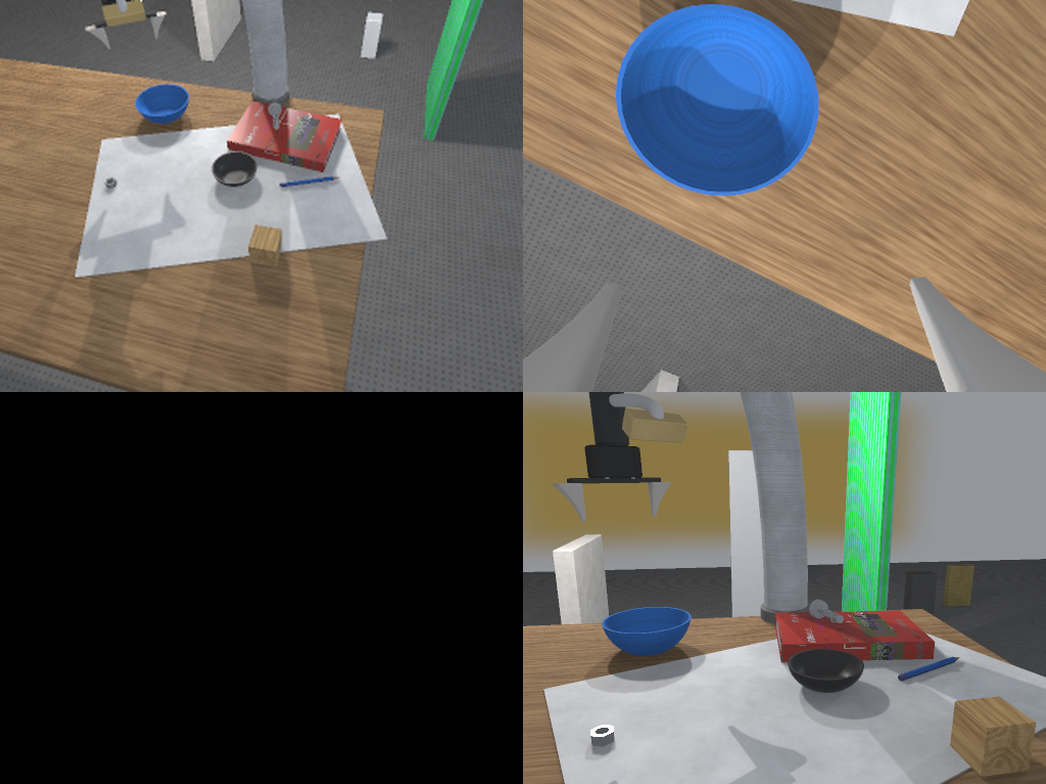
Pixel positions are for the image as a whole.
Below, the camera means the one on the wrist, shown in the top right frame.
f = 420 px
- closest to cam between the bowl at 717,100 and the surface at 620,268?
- The bowl at 717,100
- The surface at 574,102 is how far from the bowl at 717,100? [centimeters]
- Approx. 10.2 cm
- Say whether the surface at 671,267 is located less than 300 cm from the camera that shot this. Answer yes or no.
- Yes
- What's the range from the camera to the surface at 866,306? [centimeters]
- Approx. 41.6 cm
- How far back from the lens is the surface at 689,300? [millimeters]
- Approx. 1477 mm
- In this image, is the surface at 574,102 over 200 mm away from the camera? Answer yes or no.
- Yes
